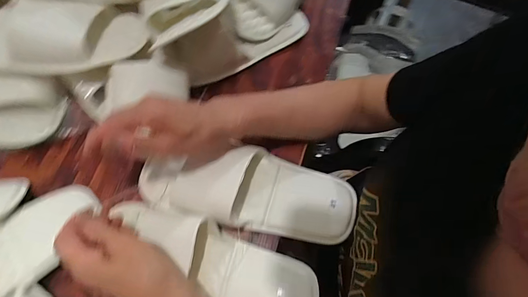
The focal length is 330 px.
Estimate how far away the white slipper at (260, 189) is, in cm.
39.2
